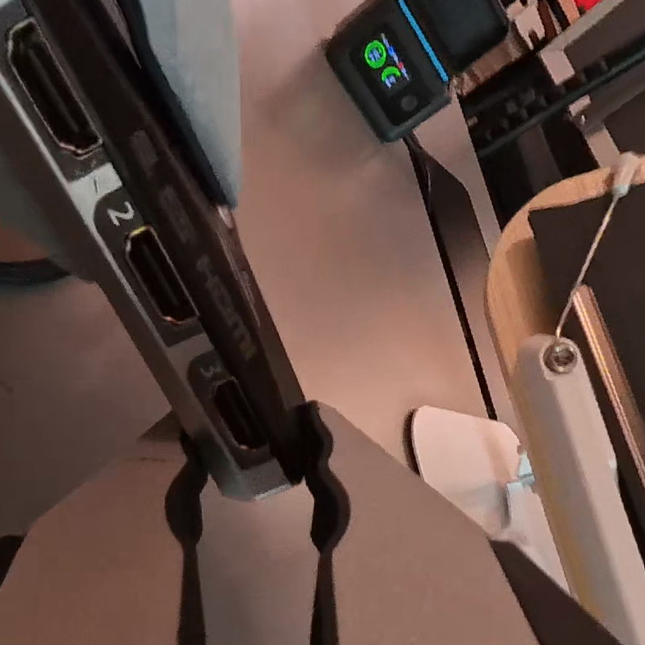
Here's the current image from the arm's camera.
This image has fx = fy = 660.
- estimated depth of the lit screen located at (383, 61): 463 mm
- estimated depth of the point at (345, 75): 470 mm
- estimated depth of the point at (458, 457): 373 mm
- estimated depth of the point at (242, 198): 311 mm
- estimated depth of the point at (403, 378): 369 mm
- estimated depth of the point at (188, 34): 101 mm
